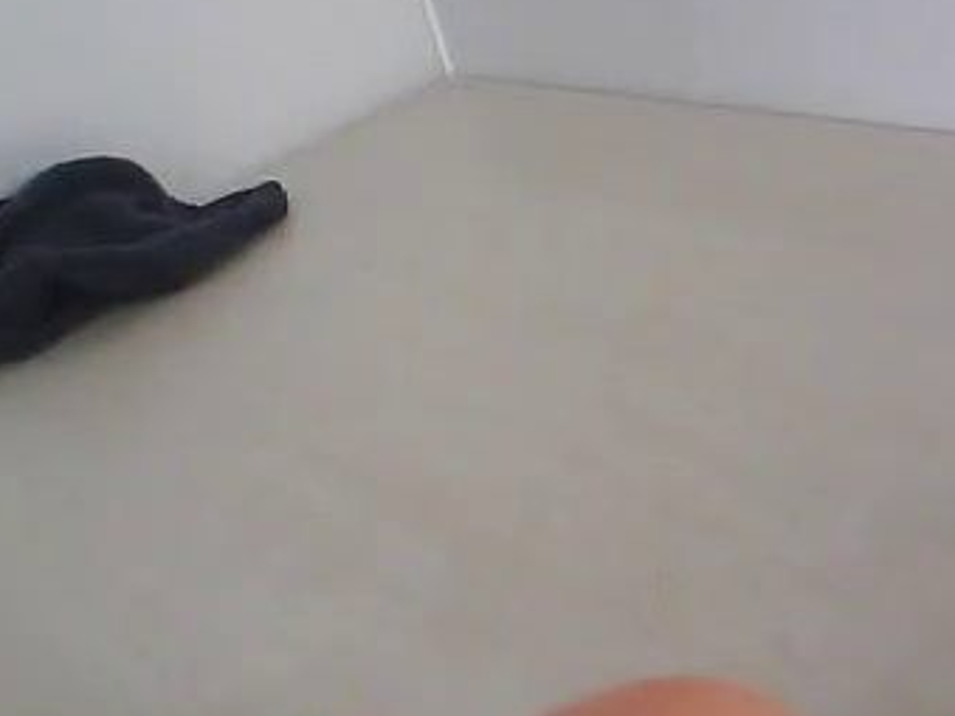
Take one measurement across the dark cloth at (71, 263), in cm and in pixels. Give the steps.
Real size ≈ 7.9 cm
Endpoints: (38, 175), (93, 319)
Size in pixels = √((93 - 38)² + (319 - 175)²) = 154 px
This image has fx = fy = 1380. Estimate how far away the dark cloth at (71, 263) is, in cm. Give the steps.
Depth = focal length · real size / size in pixels = 1380 · 7.9 / 154 = 70.8 cm
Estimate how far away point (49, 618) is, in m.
0.479
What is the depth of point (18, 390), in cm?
66.3
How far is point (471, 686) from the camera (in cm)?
38.9
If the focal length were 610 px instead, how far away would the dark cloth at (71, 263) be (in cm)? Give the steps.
Depth = focal length · real size / size in pixels = 610 · 7.9 / 154 = 31.3 cm
